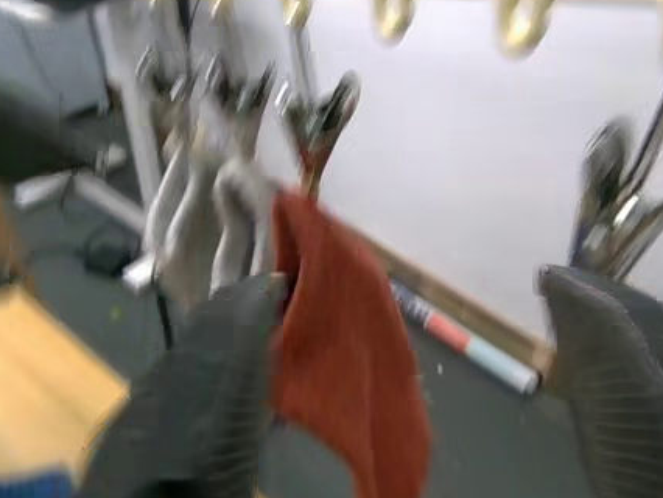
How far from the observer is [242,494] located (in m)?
0.069

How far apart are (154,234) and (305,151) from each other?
73 mm

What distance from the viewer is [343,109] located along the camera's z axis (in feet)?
0.798

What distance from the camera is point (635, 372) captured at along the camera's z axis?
0.071 meters

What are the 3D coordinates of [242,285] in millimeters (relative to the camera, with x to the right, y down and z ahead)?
(-14, 6, 97)

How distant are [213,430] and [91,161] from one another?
0.128m

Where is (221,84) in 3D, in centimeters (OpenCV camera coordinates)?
(-4.6, -6.9, 25.3)

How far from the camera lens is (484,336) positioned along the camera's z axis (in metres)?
1.260

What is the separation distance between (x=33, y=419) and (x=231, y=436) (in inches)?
13.15

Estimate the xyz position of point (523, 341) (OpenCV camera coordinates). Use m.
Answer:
(0.379, 0.183, 1.193)

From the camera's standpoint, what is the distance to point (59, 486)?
1.029 ft

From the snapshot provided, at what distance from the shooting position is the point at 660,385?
6.7 centimetres

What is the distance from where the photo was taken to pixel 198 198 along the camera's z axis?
24.7cm

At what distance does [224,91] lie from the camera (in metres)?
0.253

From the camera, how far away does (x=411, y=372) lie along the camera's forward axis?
0.715 ft
